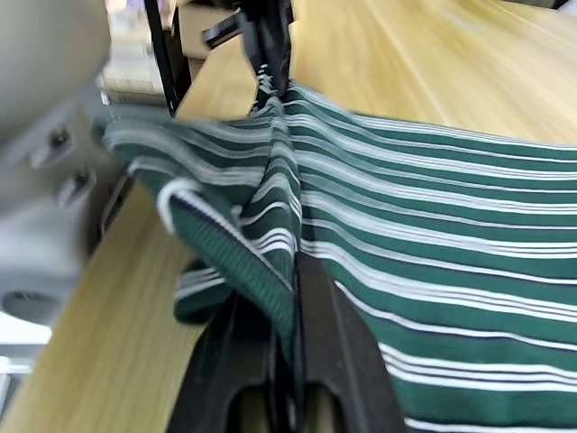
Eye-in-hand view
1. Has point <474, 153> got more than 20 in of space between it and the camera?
nope
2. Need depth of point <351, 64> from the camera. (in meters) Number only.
0.335
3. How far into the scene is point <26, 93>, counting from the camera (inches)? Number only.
4.6
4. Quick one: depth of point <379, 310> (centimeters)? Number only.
11.5
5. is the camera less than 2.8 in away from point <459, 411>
nope
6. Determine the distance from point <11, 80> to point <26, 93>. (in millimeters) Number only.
8
